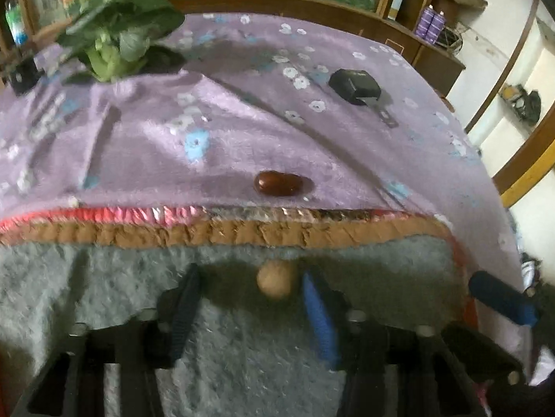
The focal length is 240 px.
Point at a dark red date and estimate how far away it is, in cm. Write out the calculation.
Location: (278, 182)
Endpoints: (254, 180), (302, 188)
Size in the image = sqrt((302 - 254)^2 + (188 - 180)^2) = 49 px
Actual size ≈ 3.3 cm
Depth = focal length * actual size / size in the image = 240 * 3.3 / 49 = 16.2 cm
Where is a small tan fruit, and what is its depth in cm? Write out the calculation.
Location: (273, 280)
Endpoints: (256, 279), (296, 279)
Size in the image = 296 - 256 = 40 px
Actual size ≈ 2.0 cm
Depth = focal length * actual size / size in the image = 240 * 2.0 / 40 = 12.0 cm
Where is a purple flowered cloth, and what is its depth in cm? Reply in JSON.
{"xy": [215, 122], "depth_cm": 16.8}
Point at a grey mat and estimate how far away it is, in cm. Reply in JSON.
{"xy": [58, 290], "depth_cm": 10.5}
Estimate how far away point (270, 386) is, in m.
0.100
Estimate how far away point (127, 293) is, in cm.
11.4
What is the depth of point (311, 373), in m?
0.104
